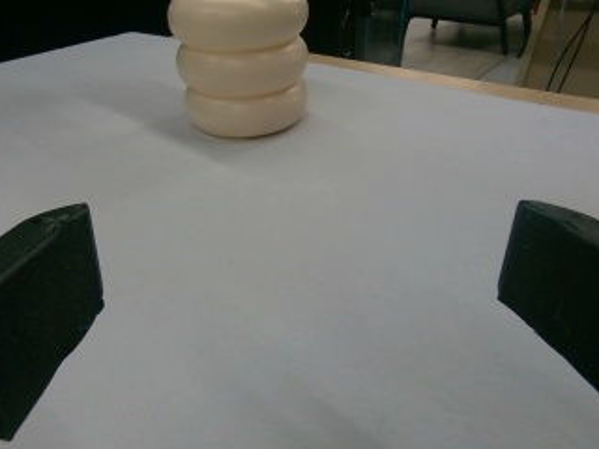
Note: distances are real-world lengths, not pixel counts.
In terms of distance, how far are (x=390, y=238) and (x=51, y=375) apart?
176 millimetres

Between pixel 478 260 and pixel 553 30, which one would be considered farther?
pixel 553 30

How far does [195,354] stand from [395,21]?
2.01 m

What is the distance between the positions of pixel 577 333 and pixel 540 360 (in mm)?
98

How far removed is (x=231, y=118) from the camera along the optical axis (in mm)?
301

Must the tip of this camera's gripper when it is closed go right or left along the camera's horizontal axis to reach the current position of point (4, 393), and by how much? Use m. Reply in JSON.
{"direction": "left", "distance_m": 0.045}

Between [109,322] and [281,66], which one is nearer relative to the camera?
[109,322]

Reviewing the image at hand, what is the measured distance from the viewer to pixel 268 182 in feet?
0.87

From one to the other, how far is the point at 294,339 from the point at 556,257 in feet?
0.35

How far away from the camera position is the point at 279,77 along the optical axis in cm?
29.4

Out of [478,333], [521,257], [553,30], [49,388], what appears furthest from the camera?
[553,30]

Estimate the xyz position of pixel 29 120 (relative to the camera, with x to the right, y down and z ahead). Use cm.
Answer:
(-25.1, -9.7, 35.8)

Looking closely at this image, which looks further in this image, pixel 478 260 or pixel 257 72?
pixel 257 72

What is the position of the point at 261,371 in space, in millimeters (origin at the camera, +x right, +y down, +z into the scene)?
(-15, 56, 155)

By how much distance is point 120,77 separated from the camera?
45.6cm

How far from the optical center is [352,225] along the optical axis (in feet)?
0.75

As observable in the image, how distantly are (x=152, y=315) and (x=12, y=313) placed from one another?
0.399 feet

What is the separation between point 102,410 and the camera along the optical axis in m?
0.14

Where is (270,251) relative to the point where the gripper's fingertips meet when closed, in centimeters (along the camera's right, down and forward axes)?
(-1.6, 0.8, 9.7)

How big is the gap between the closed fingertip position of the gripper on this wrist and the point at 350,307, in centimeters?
7.7

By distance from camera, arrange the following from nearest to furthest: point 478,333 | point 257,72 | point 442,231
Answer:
1. point 478,333
2. point 442,231
3. point 257,72

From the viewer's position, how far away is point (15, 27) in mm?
643

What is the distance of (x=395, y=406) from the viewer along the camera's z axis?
14.4 cm

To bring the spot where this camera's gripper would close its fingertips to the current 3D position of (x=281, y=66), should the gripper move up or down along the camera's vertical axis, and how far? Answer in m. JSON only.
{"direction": "up", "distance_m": 0.120}

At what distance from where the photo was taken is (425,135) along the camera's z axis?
31.9 cm

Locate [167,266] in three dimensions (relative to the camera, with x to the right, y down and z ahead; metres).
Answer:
(-0.067, 0.021, 0.202)

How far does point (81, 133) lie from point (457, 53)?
319.2cm
